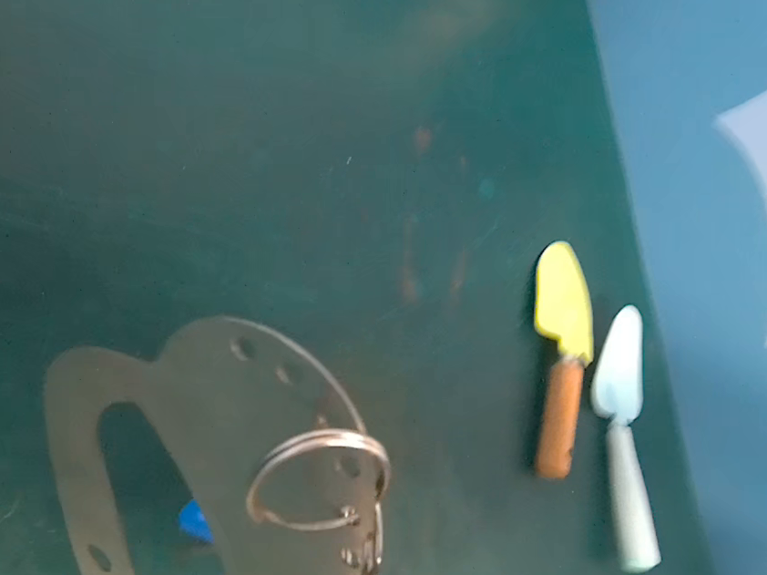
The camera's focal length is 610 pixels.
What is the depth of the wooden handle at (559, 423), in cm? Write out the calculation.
Physical size: about 8.3 cm
Opposite edges: (551, 478), (569, 357)
Size in pixels = sqrt((569 - 551)^2 + (478 - 357)^2) = 122 px
Depth = focal length * physical size / size in pixels = 610 * 8.3 / 122 = 41.5 cm
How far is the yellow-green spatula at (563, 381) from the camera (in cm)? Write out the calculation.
Physical size: about 18.1 cm
Opposite edges: (562, 241), (565, 475)
Size in pixels = sqrt((565 - 562)^2 + (475 - 241)^2) = 234 px
Depth = focal length * physical size / size in pixels = 610 * 18.1 / 234 = 47.2 cm
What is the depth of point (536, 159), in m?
0.510
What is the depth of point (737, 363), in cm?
59.5
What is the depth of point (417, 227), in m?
0.402
